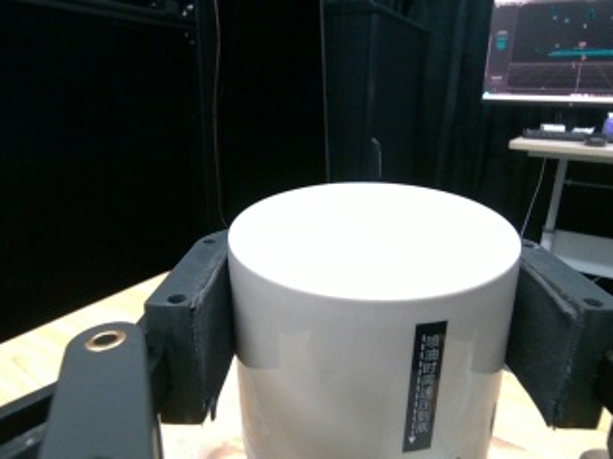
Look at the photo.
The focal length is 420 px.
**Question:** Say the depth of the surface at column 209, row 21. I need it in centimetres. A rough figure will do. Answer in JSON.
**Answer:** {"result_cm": 130}

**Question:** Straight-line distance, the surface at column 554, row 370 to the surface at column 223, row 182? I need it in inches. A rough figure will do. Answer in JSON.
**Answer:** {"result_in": 58}

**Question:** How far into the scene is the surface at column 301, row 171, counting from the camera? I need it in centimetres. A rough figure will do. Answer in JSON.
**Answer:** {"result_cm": 141}

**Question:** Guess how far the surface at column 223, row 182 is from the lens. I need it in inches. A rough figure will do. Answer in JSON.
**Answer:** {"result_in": 59}

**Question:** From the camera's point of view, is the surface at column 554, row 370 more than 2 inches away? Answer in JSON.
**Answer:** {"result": true}

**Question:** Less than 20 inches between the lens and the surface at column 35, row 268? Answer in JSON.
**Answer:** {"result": false}

